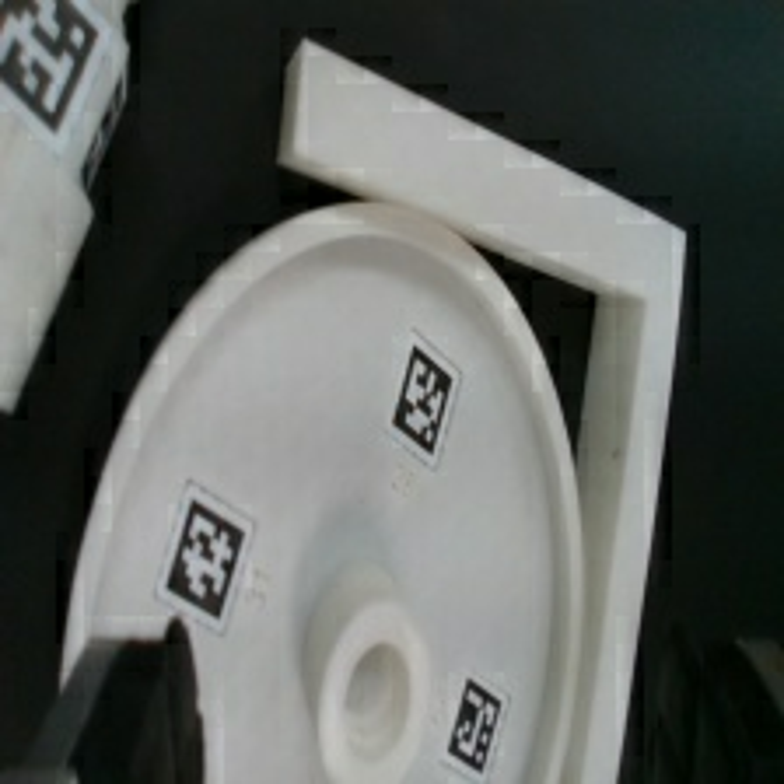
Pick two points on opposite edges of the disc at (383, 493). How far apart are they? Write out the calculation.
Real size ~ 18.3 cm
Opposite edges: (99, 493), (575, 493)
Apparent size = 575 - 99 = 476 px
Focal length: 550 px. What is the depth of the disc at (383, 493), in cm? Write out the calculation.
Depth = focal length * real size / apparent size = 550 * 18.3 / 476 = 21.1 cm
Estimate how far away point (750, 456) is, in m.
0.306
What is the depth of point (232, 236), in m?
0.199
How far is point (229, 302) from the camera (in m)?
0.182
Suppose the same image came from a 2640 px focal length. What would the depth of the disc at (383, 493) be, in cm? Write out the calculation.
Depth = focal length * real size / apparent size = 2640 * 18.3 / 476 = 101.5 cm
